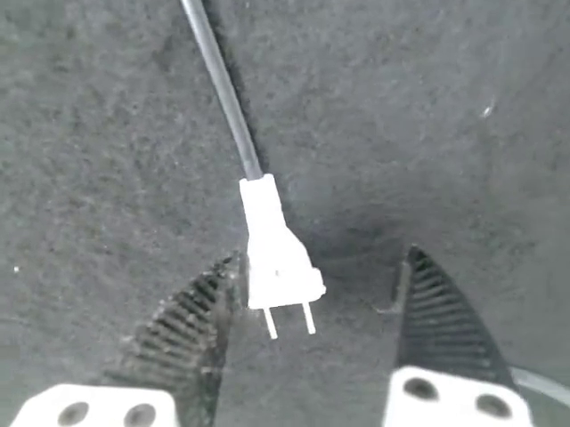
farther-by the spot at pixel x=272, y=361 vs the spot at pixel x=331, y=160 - 33 mm
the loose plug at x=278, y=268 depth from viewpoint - 114 mm
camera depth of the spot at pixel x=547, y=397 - 151 mm
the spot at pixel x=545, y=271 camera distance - 127 mm
